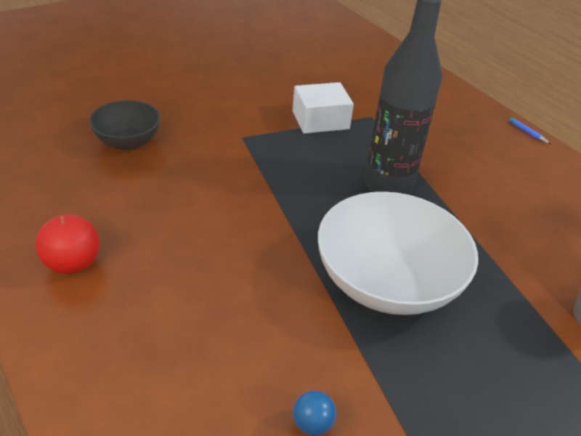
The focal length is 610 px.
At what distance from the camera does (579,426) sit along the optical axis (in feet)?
2.092

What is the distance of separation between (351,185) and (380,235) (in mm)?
125

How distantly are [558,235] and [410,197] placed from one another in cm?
23.4

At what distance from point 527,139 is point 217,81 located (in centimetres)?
55.5

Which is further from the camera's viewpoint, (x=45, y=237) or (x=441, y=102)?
(x=441, y=102)

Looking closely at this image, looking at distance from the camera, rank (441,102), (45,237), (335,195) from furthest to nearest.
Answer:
1. (441,102)
2. (335,195)
3. (45,237)

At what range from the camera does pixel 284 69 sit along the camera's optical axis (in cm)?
117.0

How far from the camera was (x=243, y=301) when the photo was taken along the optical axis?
0.734 metres

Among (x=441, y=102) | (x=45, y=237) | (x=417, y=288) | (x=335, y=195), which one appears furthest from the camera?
(x=441, y=102)

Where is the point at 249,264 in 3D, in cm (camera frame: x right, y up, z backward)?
(-5.2, -5.9, -78.2)

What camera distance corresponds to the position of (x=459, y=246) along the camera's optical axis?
0.769 m

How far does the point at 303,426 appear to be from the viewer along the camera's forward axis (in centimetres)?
59.1

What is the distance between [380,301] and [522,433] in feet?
0.637

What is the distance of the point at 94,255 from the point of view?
735 mm

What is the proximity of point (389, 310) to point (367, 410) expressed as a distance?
4.39 inches

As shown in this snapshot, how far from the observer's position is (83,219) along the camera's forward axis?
0.739 metres

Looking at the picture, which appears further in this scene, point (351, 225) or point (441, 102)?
point (441, 102)

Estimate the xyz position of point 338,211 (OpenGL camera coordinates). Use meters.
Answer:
(0.062, 0.009, -0.785)

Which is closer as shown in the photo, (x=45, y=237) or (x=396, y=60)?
(x=45, y=237)

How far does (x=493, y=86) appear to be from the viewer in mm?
2636

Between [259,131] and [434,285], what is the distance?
0.404 m

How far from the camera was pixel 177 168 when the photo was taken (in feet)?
3.017

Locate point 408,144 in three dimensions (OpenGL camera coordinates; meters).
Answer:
(0.161, 0.100, -0.834)
